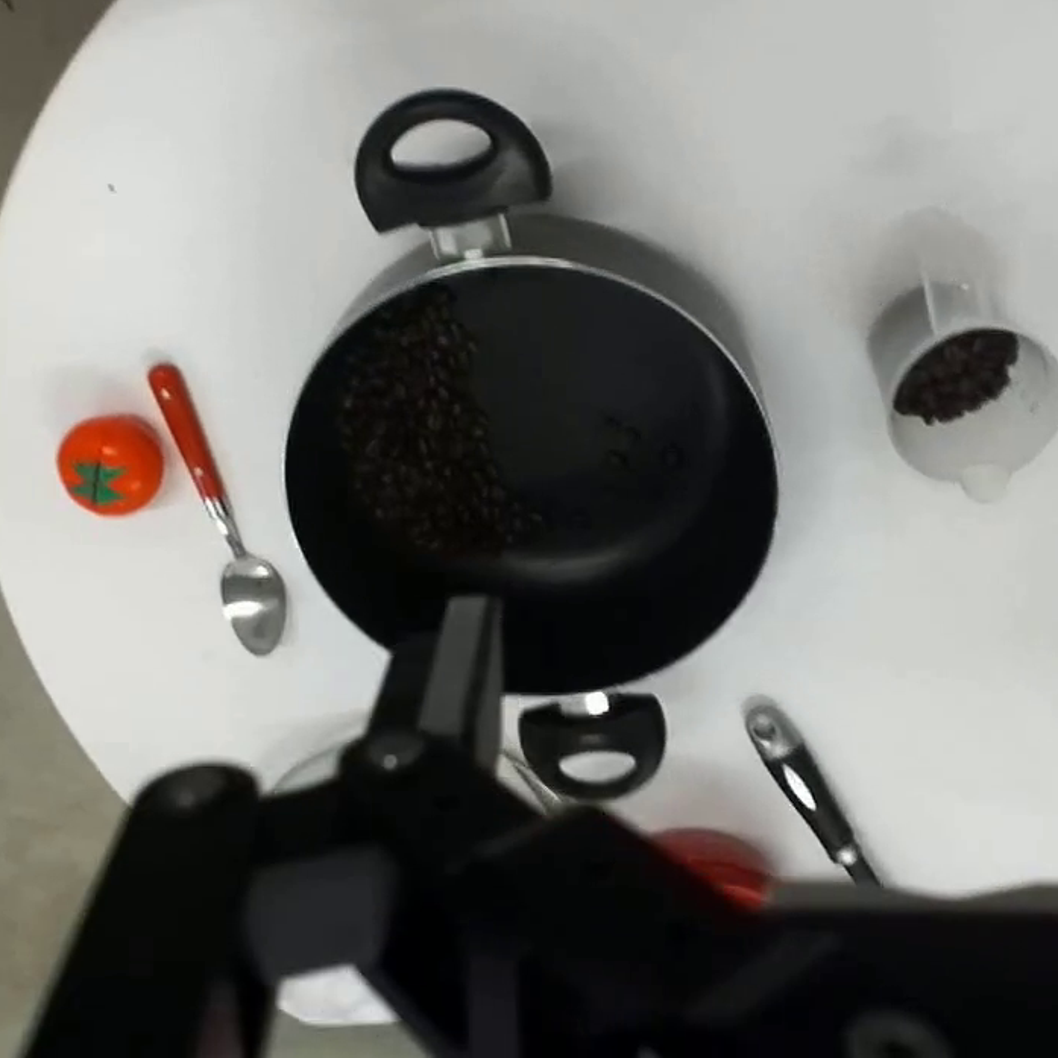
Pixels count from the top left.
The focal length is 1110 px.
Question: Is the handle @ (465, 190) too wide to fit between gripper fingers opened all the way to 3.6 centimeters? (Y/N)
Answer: Y

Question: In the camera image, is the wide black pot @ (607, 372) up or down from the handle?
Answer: down

